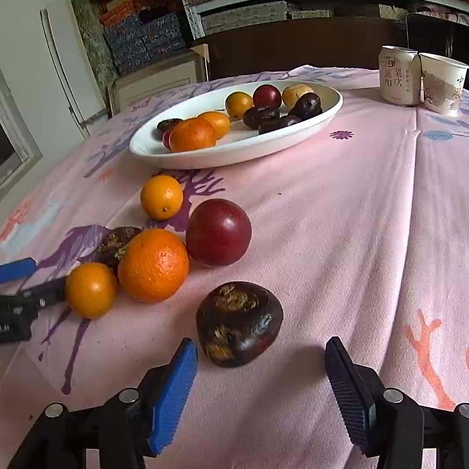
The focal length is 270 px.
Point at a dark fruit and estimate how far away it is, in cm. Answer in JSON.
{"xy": [239, 317], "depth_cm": 12.0}
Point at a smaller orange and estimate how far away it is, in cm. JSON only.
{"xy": [220, 120], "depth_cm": 25.2}
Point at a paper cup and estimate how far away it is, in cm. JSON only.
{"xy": [442, 75], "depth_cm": 21.9}
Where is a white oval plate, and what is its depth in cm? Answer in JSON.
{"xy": [242, 144], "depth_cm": 19.6}
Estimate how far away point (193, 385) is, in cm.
12.3
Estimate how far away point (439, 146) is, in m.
0.21
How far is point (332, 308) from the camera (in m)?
0.14
